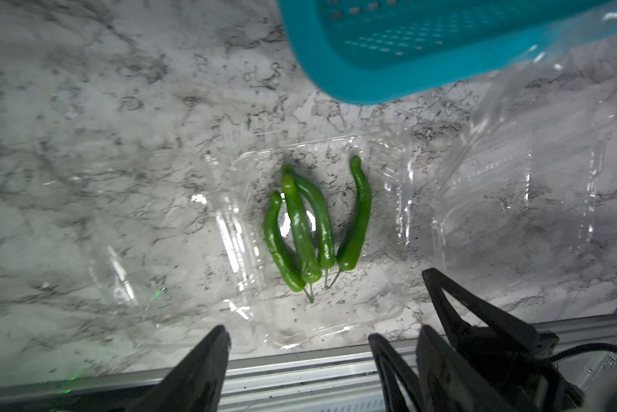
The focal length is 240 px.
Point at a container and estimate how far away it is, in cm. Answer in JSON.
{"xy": [366, 297], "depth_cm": 28.9}
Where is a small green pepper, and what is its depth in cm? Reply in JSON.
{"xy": [280, 254], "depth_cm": 22.3}
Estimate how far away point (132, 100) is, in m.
0.17
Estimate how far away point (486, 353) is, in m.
0.18
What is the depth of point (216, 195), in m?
0.20
